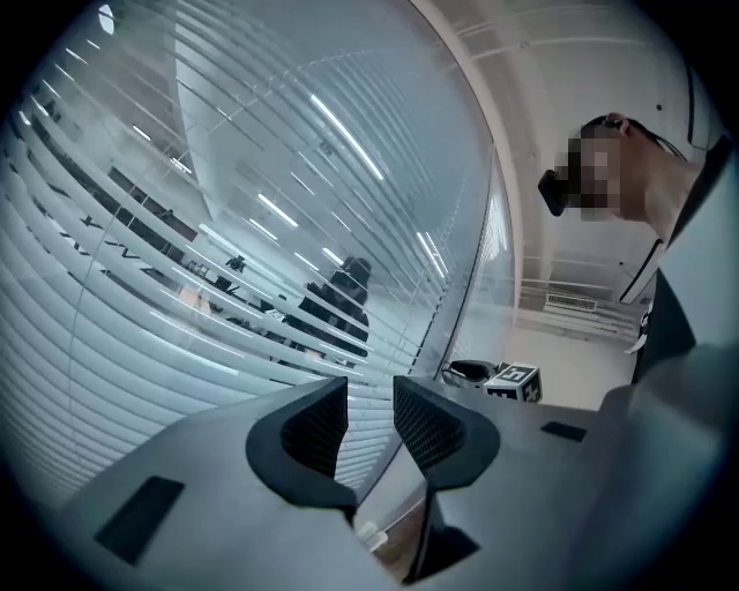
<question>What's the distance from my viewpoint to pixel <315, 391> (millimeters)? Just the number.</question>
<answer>76</answer>
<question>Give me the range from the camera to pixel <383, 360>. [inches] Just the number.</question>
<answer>10.4</answer>
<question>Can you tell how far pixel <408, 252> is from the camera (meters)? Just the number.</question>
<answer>0.262</answer>
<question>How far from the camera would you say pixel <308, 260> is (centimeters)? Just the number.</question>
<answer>16.4</answer>
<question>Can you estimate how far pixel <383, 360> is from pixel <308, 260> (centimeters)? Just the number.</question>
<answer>18.9</answer>
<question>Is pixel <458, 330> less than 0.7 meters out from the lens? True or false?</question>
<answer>True.</answer>
